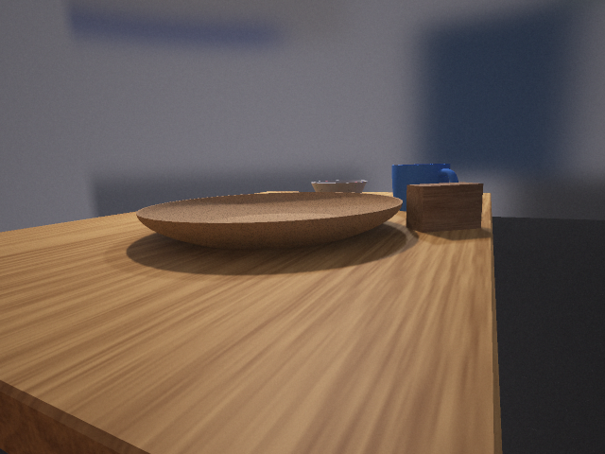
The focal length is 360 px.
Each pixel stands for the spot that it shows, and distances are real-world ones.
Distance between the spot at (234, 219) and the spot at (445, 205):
25 centimeters
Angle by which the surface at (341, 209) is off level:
28 degrees
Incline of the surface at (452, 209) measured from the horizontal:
90 degrees
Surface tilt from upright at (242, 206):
56 degrees
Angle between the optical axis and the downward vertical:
80 degrees
